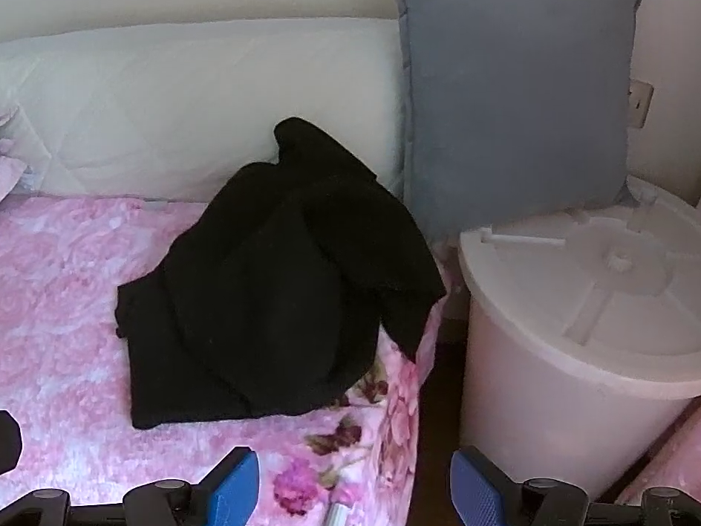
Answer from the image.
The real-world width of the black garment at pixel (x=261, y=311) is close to 395 millimeters.
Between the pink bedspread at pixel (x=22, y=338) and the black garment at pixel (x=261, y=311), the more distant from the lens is the pink bedspread.
